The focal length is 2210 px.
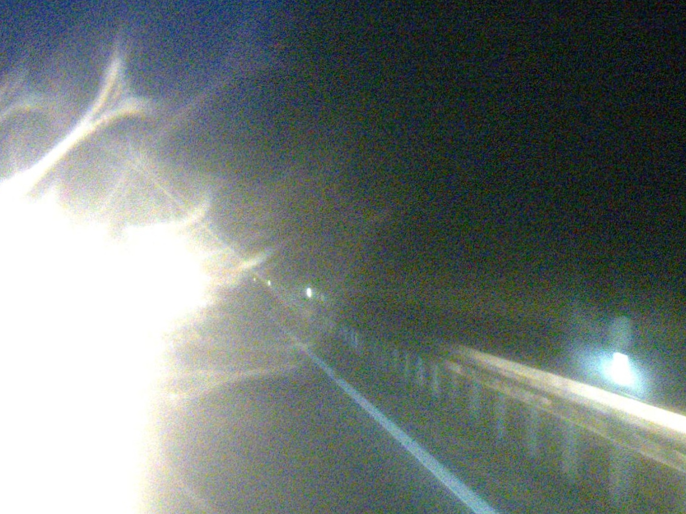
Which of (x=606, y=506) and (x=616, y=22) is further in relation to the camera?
(x=616, y=22)

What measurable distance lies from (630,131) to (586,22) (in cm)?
207

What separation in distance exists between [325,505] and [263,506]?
1.33 ft

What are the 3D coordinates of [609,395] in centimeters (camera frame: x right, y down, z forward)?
(165, 85, 1372)

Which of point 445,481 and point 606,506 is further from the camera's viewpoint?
point 445,481

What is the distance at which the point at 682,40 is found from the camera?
31.9 metres

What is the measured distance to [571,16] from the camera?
39305mm

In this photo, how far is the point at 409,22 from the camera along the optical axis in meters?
48.1

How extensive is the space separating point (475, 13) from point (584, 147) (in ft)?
23.3

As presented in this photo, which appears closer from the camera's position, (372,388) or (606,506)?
(606,506)

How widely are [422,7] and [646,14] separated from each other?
988 cm

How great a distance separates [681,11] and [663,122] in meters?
2.15

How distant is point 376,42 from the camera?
1912 inches

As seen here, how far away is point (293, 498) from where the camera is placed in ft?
47.3

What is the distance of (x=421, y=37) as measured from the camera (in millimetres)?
48477

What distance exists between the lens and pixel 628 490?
1587 centimetres

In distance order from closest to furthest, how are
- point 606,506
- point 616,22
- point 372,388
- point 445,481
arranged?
point 606,506, point 445,481, point 372,388, point 616,22

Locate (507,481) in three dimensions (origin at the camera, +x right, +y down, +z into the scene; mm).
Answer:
(1174, 1597, 15815)

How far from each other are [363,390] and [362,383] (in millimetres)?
1435

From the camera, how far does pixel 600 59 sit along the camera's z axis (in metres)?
39.3

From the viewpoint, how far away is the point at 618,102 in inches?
1421

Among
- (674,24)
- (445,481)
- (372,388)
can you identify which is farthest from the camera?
(674,24)

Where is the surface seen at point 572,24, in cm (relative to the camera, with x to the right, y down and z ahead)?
(411, -414, 3983)
